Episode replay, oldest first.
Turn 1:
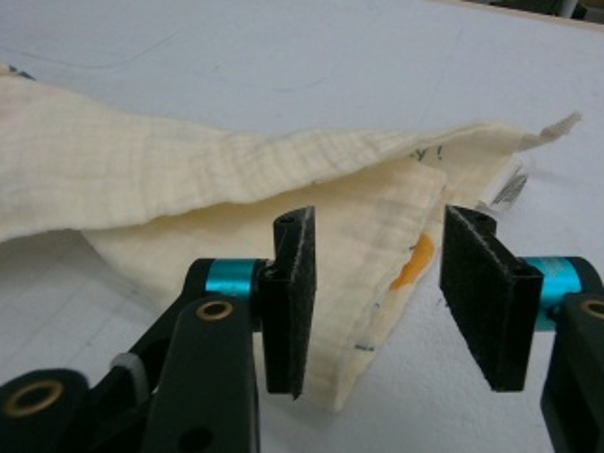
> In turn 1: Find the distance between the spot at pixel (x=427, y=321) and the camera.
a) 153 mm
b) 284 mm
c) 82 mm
a
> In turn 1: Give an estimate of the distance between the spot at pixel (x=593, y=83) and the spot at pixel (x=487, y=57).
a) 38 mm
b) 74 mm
b
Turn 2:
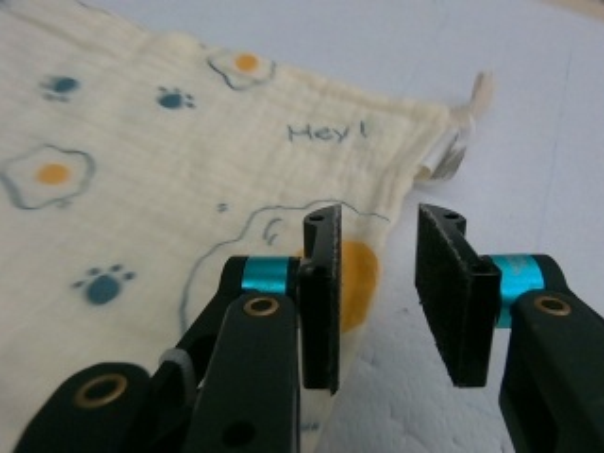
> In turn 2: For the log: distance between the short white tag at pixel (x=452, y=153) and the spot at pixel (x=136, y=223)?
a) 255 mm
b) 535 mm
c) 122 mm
c
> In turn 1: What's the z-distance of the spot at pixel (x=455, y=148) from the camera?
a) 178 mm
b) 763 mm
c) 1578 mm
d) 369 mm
a
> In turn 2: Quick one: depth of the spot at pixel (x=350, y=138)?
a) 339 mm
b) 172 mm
b
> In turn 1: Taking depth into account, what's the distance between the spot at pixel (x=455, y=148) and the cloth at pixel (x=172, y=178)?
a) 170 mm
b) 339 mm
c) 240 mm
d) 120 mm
d
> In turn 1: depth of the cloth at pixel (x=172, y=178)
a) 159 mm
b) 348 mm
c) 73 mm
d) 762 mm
a
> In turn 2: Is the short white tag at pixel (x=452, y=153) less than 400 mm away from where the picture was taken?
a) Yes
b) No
a
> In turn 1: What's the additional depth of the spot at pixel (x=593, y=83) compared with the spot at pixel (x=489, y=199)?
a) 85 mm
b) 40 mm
a
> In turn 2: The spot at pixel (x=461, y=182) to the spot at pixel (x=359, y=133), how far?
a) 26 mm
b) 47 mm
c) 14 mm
b
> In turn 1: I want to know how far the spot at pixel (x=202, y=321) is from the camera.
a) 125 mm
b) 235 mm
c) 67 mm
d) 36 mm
c
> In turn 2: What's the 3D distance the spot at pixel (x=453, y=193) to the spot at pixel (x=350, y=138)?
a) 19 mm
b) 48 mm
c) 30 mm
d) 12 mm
b
